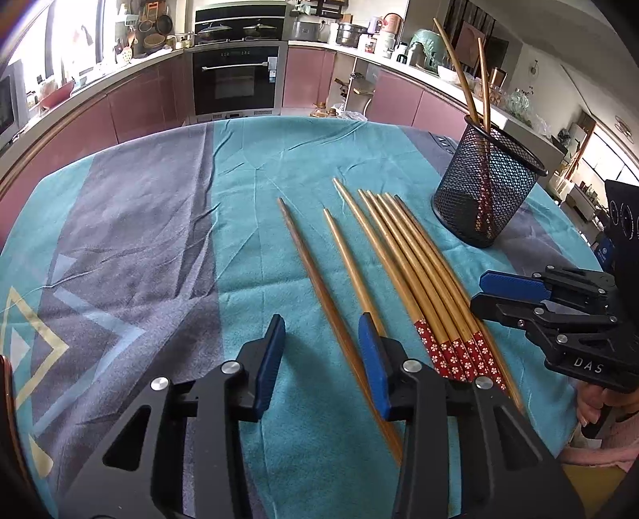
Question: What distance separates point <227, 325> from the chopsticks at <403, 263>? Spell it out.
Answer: Twelve centimetres.

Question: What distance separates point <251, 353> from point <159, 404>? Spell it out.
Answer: Four centimetres.

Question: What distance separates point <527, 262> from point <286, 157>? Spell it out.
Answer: Twenty-eight centimetres.

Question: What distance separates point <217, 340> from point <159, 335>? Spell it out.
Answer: Three centimetres.

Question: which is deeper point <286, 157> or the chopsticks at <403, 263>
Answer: Point <286, 157>.

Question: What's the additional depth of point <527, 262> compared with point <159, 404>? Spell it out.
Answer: Fourteen centimetres.

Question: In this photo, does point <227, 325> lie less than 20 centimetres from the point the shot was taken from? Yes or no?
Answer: Yes.

